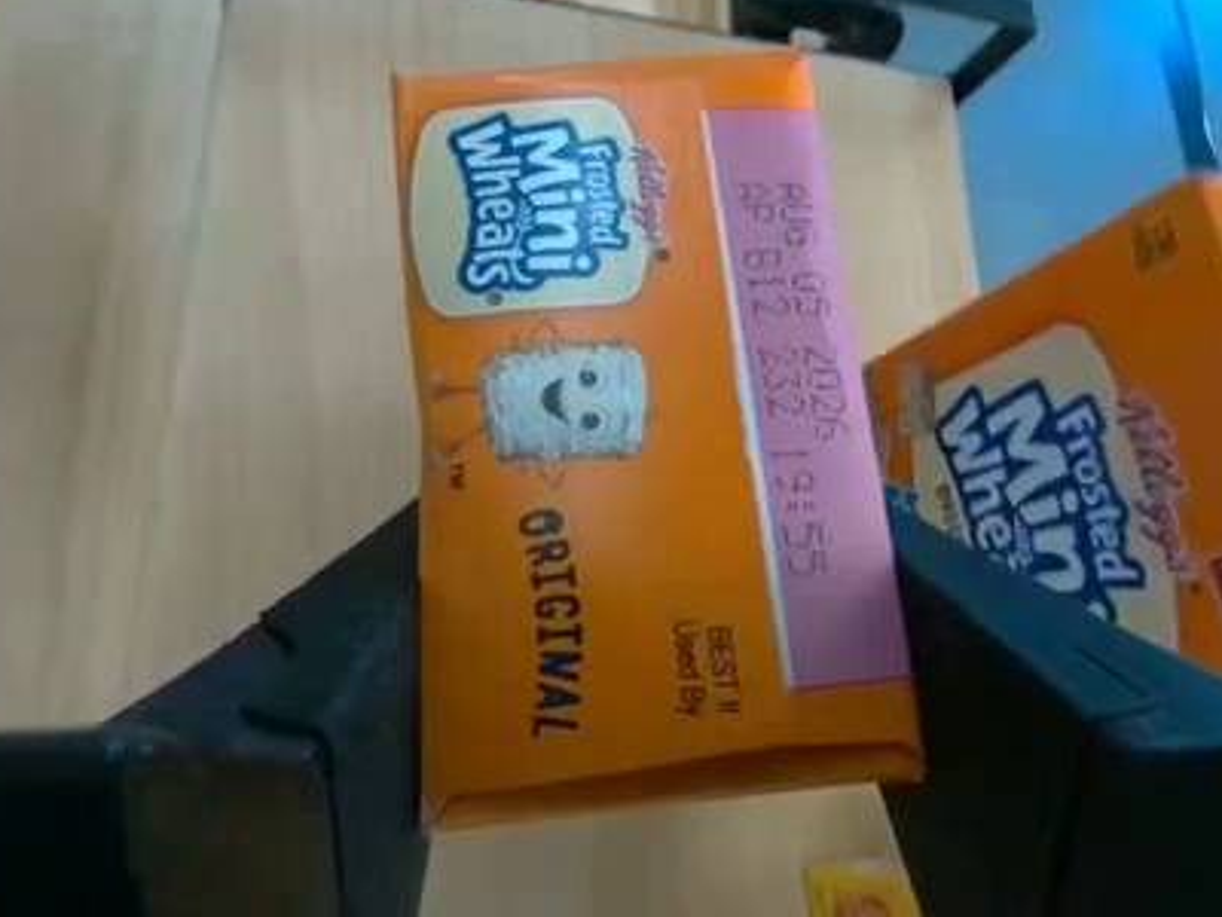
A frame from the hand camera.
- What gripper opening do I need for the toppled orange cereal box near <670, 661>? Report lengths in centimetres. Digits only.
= 3.9
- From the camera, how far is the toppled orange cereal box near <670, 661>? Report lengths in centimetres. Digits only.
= 7.8
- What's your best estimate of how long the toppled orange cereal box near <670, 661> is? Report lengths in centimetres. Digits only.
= 6.5
